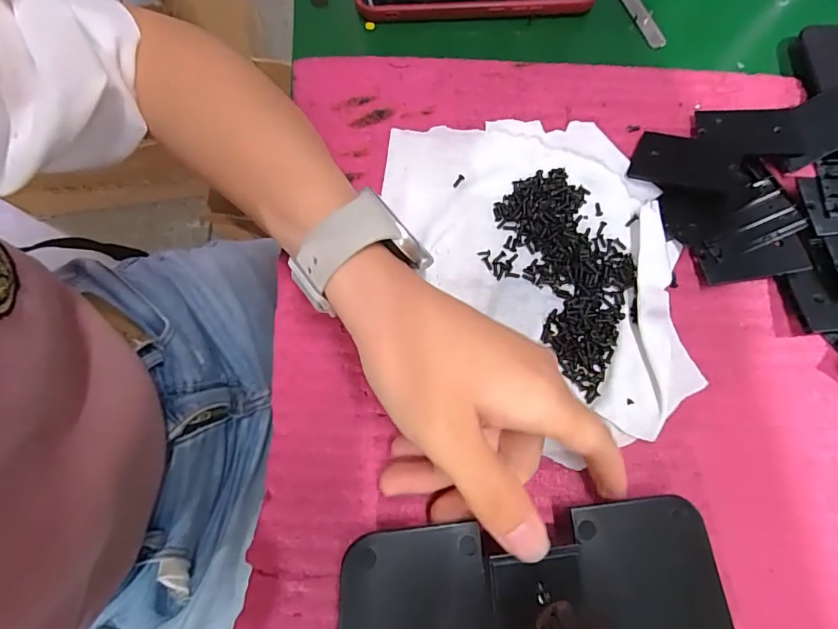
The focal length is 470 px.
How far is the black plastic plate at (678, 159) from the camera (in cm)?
27.0
